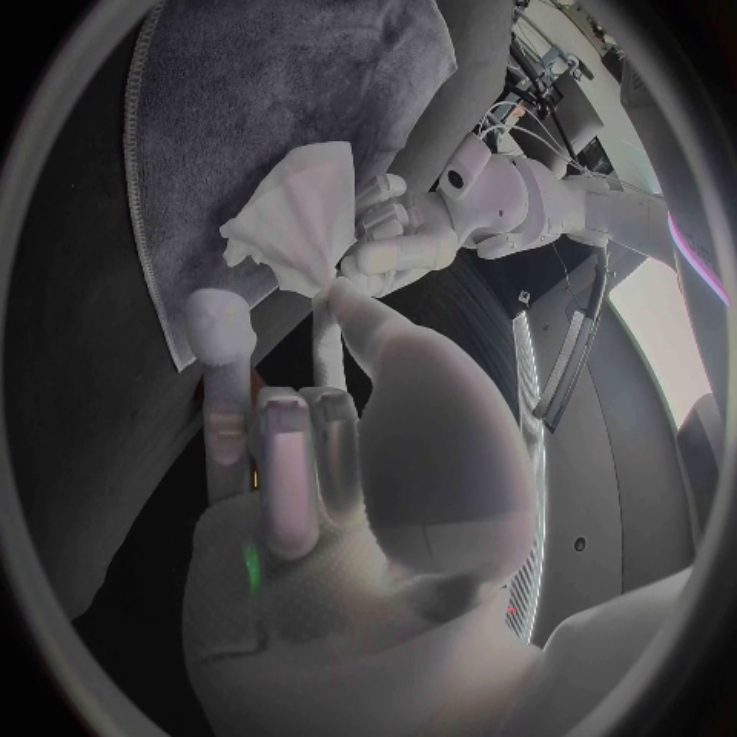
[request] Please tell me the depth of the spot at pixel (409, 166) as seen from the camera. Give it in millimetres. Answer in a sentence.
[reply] The z-distance from the camera to the spot at pixel (409, 166) is 315 millimetres.
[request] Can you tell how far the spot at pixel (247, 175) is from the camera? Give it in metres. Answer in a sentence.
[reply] From the viewpoint of this photo, the spot at pixel (247, 175) is 0.104 metres away.
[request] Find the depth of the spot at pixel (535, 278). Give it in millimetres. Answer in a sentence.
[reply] The distance from the camera to the spot at pixel (535, 278) is 1957 millimetres.
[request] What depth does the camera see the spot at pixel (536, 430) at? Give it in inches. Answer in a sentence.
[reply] The depth of the spot at pixel (536, 430) is 53.8 inches.
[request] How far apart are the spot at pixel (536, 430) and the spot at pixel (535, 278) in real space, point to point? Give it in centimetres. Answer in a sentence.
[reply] Between the spot at pixel (536, 430) and the spot at pixel (535, 278), the distance is 160.3 centimetres.
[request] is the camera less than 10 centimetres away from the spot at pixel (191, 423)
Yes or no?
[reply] no
